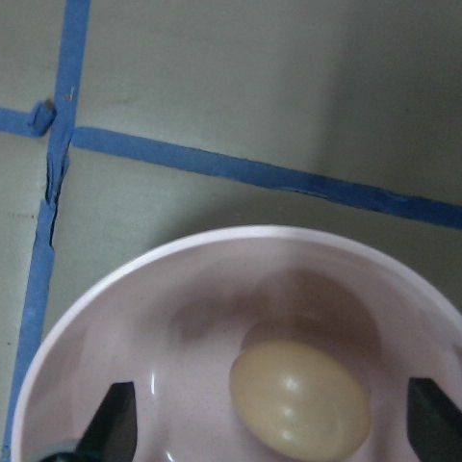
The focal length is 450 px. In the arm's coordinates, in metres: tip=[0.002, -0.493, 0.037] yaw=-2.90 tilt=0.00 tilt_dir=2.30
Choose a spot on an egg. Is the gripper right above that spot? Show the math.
Egg: pixel (299, 398)
Where the gripper would land: (266, 378)
Error right in the image ≈ 0.012 m
Error up in the image ≈ -0.006 m
Image right, in the arm's axes = (cos(yaw), sin(yaw)) = (cos(-2.90), sin(-2.90)) = (-0.971, -0.239)
Image up, in the arm's axes = (-sin(yaw), cos(yaw)) = (0.239, -0.971)
Move = error right × image right + error up × image up = 0.012 × (-0.971, -0.239) + (-0.006) × (0.239, -0.971) = (-0.013, 0.003) m
Target = tip + move = (0.002, -0.493) + (-0.013, 0.003) = (-0.011, -0.490) m
Length of the move = √((-0.013)² + 0.003²) = 0.013 m
Lined up (within 0.02 m)? 0.013 < 0.02, so yes
